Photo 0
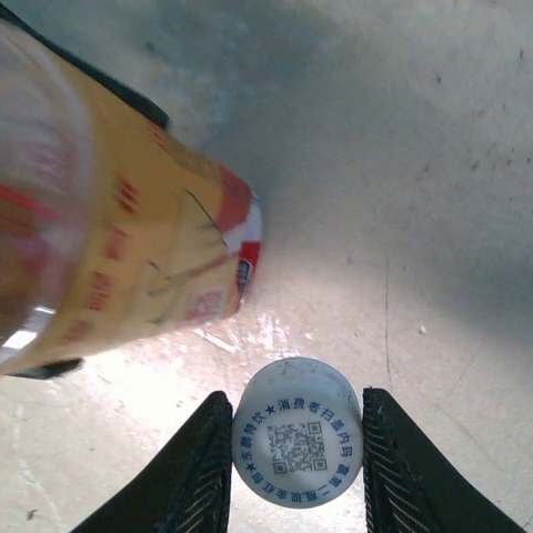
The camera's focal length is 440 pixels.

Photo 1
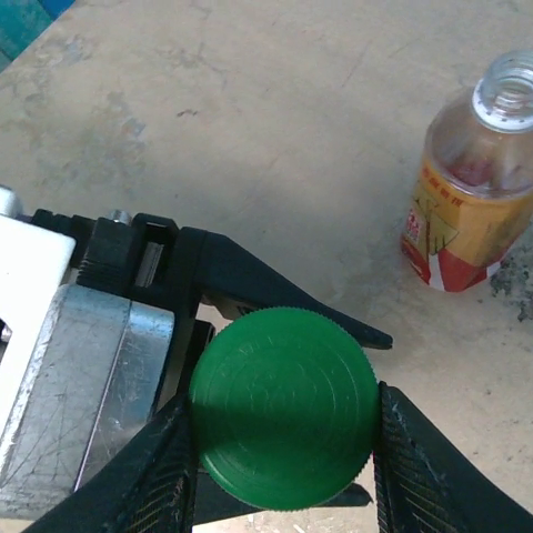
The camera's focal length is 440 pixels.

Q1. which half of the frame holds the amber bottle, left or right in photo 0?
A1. Left

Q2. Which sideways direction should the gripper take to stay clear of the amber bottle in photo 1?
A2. Left

